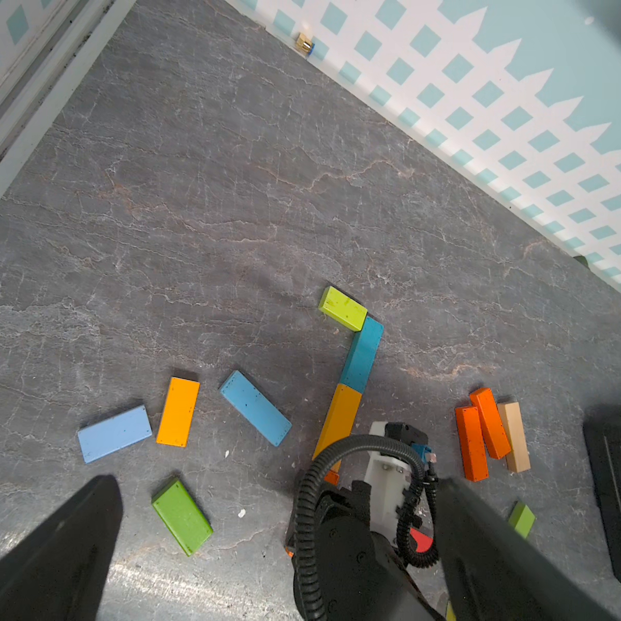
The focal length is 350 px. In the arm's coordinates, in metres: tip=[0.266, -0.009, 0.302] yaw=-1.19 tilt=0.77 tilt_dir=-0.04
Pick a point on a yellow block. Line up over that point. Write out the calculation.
Yellow block: pixel (182, 393)
Going straight down, the gripper lands at: (174, 417)
Error right in the image ≈ 0.007 m
Error up in the image ≈ 0.021 m
Image right, in the arm's axes = (cos(yaw), sin(yaw)) = (cos(-1.19), sin(-1.19)) = (0.372, -0.928)
Image up, in the arm's axes = (-sin(yaw), cos(yaw)) = (0.928, 0.372)
Move = error right × image right + error up × image up = 0.007 × (0.372, -0.928) + 0.021 × (0.928, 0.372) = (0.022, 0.001) m
Target = tip + move = (0.266, -0.009) + (0.022, 0.001) = (0.288, -0.008) m
Length of the move = √(0.022² + 0.001²) = 0.022 m
Lined up already (within 0.02 m)? 0.022 ≥ 0.02, so no
